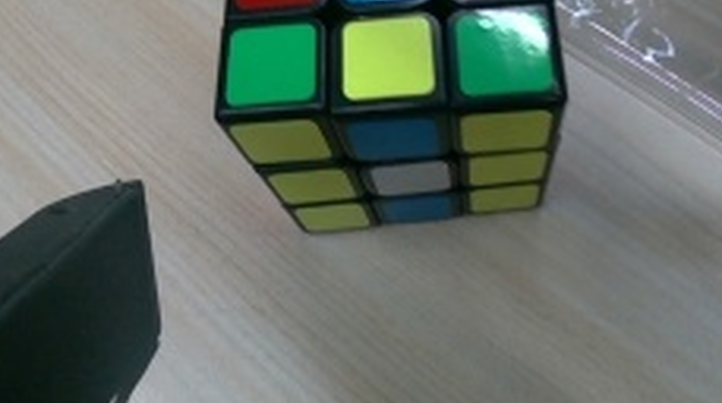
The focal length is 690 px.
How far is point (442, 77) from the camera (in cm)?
11.0
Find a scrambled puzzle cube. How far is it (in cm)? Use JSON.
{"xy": [392, 99], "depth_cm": 10.9}
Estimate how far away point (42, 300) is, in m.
0.07
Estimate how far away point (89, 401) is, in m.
0.07
